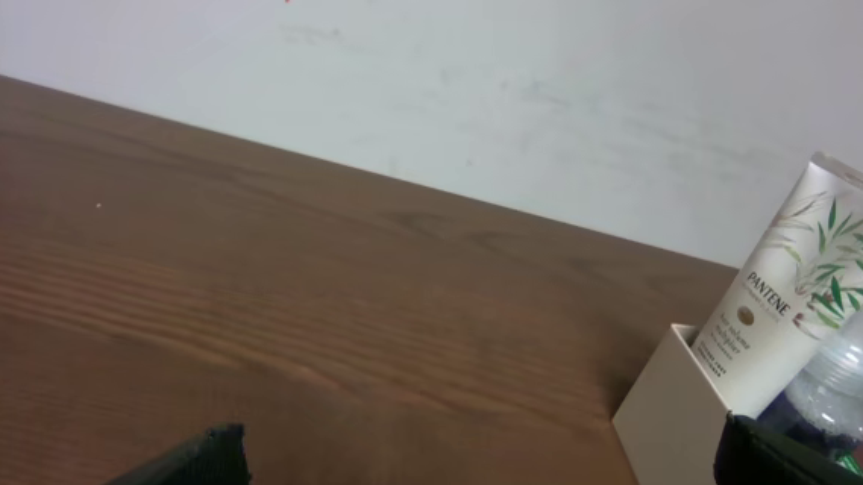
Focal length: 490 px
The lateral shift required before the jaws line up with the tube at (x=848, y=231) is 17 centimetres right.
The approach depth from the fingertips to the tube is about 14 centimetres.
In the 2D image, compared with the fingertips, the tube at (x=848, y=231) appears higher.
